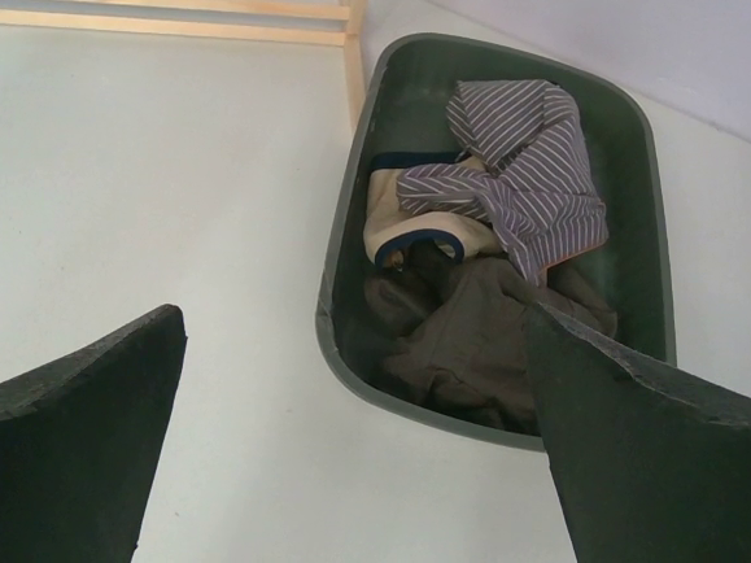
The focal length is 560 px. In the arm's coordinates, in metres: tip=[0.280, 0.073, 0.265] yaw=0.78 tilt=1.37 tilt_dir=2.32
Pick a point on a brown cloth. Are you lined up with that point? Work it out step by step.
Brown cloth: pixel (457, 367)
Where the gripper would land if it went straight down: (311, 452)
Gap right in the image ≈ 0.094 m
Gap up in the image ≈ 0.050 m
Image right, in the arm's axes = (cos(yaw), sin(yaw)) = (cos(0.78), sin(0.78)) = (0.711, 0.703)
Image up, in the arm's axes = (-sin(yaw), cos(yaw)) = (-0.703, 0.711)
Move = gap right × image right + gap up × image up = 0.094 × (0.711, 0.703) + 0.050 × (-0.703, 0.711) = (0.032, 0.102) m
Target = tip + move = (0.280, 0.073) + (0.032, 0.102) = (0.312, 0.175) m
Length of the move = √(0.032² + 0.102²) = 0.107 m
Lined up (within 0.02 m)? 0.107 ≥ 0.02, so no
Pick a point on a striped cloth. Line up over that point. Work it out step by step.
Striped cloth: pixel (514, 118)
Where the gripper would land if it went straight down: (311, 452)
Gap right in the image ≈ 0.150 m
Gap up in the image ≈ 0.245 m
Image right, in the arm's axes = (cos(yaw), sin(yaw)) = (cos(0.78), sin(0.78)) = (0.711, 0.703)
Image up, in the arm's axes = (-sin(yaw), cos(yaw)) = (-0.703, 0.711)
Move = gap right × image right + gap up × image up = 0.150 × (0.711, 0.703) + 0.245 × (-0.703, 0.711) = (-0.066, 0.280) m
Target = tip + move = (0.280, 0.073) + (-0.066, 0.280) = (0.214, 0.353) m
Length of the move = √((-0.066)² + 0.280²) = 0.288 m
Lined up before moving (within 0.02 m)? 0.288 ≥ 0.02, so no
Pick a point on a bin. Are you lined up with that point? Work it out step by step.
Bin: pixel (429, 60)
Where the gripper would land if it went straight down: (311, 452)
Gap right in the image ≈ 0.096 m
Gap up in the image ≈ 0.340 m
Image right, in the arm's axes = (cos(yaw), sin(yaw)) = (cos(0.78), sin(0.78)) = (0.711, 0.703)
Image up, in the arm's axes = (-sin(yaw), cos(yaw)) = (-0.703, 0.711)
Move = gap right × image right + gap up × image up = 0.096 × (0.711, 0.703) + 0.340 × (-0.703, 0.711) = (-0.171, 0.309) m
Target = tip + move = (0.280, 0.073) + (-0.171, 0.309) = (0.109, 0.382) m
Length of the move = √((-0.171)² + 0.309²) = 0.353 m
Lined up (within 0.02 m)? 0.353 ≥ 0.02, so no
